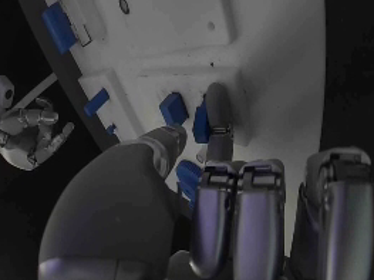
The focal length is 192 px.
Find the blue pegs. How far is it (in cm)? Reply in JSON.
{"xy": [178, 108], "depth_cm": 16.3}
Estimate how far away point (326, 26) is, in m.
0.072
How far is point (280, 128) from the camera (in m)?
0.123
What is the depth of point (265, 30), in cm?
9.3
